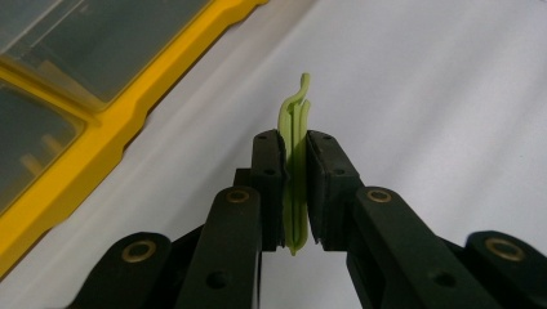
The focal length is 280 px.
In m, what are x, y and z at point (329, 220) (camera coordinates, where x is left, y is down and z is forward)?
(-0.017, 0.020, 0.082)

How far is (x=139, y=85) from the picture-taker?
0.515 ft

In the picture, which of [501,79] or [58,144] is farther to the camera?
[501,79]

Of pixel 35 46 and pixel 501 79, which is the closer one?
pixel 35 46

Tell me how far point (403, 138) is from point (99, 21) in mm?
169

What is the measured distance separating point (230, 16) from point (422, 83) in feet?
0.423

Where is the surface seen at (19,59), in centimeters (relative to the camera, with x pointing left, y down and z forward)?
(9.4, -3.5, 10.3)

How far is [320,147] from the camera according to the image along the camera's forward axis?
9.6 centimetres

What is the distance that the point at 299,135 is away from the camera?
0.101 metres

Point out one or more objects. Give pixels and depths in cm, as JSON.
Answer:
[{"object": "thin light-green clip", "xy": [294, 174], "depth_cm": 10.4}]

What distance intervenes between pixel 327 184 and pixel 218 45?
147 millimetres

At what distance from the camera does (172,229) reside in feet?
0.525

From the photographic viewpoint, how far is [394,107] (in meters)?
0.174

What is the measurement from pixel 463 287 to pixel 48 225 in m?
0.190

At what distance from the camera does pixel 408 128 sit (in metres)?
0.171

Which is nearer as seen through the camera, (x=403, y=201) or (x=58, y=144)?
(x=403, y=201)

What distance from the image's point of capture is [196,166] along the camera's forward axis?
169mm

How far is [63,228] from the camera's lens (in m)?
0.163
